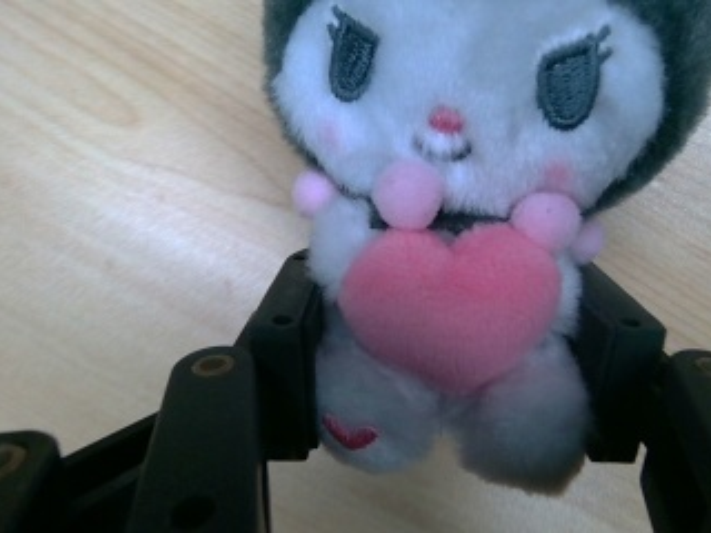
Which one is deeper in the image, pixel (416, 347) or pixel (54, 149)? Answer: pixel (54, 149)
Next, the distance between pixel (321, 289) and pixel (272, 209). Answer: 52 mm
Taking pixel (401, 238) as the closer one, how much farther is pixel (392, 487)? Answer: 66 mm
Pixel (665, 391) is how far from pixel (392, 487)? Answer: 94 mm
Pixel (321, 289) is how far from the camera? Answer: 88 mm
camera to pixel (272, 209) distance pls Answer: 134 mm
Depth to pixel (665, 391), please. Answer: 65 mm
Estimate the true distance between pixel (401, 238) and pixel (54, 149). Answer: 116 mm
